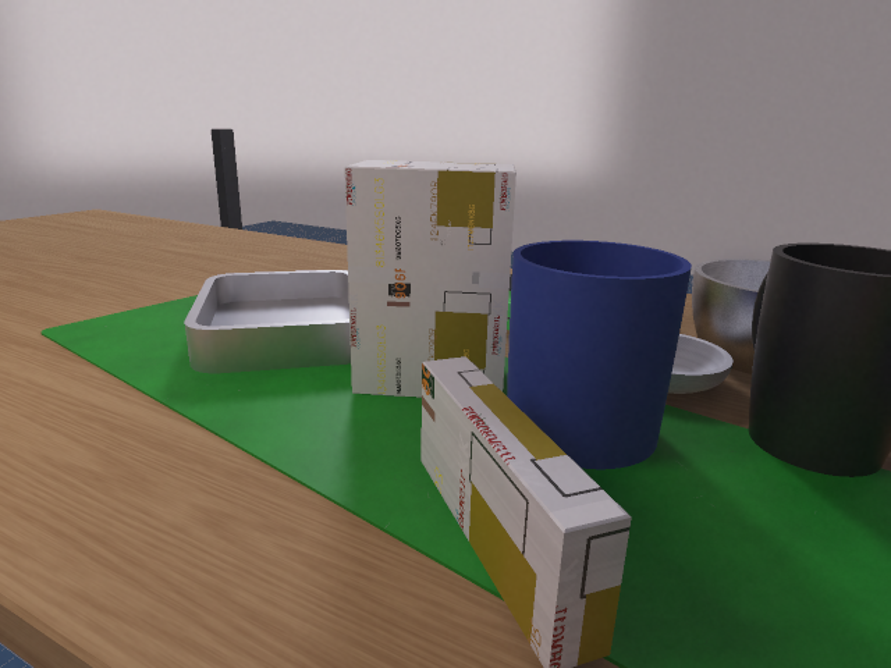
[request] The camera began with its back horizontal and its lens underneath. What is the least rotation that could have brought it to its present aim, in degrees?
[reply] 70 deg.
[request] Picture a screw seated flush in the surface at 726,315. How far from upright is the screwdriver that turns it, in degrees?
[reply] 82 deg.
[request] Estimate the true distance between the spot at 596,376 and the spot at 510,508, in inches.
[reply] 4.1 inches.
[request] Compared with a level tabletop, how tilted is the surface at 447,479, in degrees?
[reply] 90 deg.
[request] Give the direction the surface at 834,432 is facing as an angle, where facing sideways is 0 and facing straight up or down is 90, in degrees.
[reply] 7 deg.
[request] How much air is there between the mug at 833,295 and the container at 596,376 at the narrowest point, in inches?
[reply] 1.7 inches.
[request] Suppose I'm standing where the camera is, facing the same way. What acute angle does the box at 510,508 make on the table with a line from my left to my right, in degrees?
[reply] 70 deg.
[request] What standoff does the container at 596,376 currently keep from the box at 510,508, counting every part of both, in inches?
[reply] 1.2 inches.
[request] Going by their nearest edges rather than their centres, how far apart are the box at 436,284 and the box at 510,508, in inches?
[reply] 2.5 inches.
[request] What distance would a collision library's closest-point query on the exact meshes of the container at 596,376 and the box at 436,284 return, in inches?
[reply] 0.3 inches.
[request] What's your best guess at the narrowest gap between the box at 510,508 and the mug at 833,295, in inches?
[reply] 6.1 inches.
